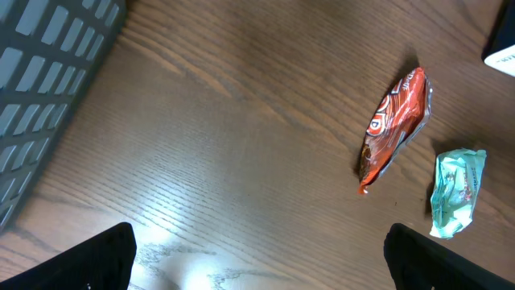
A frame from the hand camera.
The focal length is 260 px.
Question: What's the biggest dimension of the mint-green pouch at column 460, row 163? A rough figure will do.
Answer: Around 4 inches.

